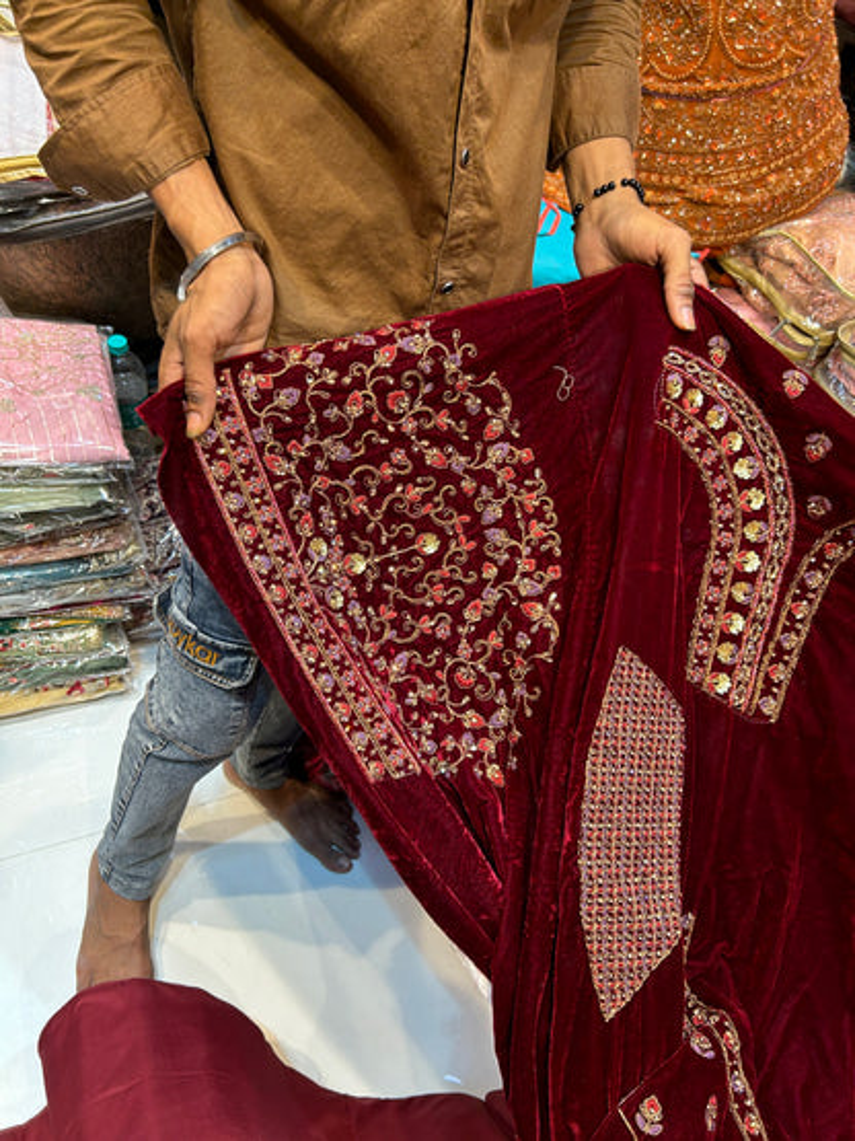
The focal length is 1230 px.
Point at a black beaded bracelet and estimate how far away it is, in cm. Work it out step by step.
Location: (607, 190)
Endpoints: (572, 210), (638, 181)
Size in pixels = √((638 - 572)² + (210 - 181)²) = 72 px
True size ≈ 6.3 cm
Distance from the camera = focal length · true size / size in pixels = 1230 · 6.3 / 72 = 107.6 cm
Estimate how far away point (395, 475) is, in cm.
98.0
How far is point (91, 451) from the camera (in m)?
1.347
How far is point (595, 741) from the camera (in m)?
0.966
